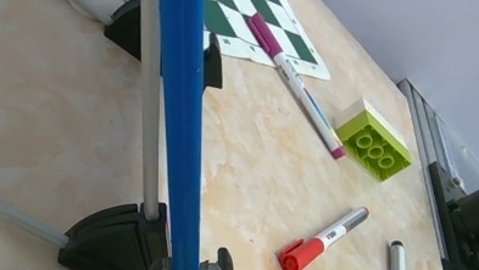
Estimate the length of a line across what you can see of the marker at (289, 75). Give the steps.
Actual size ≈ 14.2 cm
Edges: (252, 17), (341, 157)
Size in the image = √((341 - 252)² + (157 - 17)²) = 166 px
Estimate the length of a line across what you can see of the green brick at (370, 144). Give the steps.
Actual size ≈ 4.0 cm
Edges: (356, 159), (390, 126)
Size in the image = √((390 - 356)² + (159 - 126)²) = 47 px
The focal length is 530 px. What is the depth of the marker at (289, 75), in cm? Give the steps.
Distance = focal length · actual size / size in the image = 530 · 14.2 / 166 = 45.3 cm
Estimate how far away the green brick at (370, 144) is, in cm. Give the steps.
Distance = focal length · actual size / size in the image = 530 · 4.0 / 47 = 45.1 cm
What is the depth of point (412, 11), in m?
0.724
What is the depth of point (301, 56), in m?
0.499
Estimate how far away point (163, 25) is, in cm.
7.2
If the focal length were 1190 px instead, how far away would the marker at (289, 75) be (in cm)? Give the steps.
Distance = focal length · actual size / size in the image = 1190 · 14.2 / 166 = 101.8 cm
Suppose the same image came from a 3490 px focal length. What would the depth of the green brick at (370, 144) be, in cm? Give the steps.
Distance = focal length · actual size / size in the image = 3490 · 4.0 / 47 = 297.0 cm
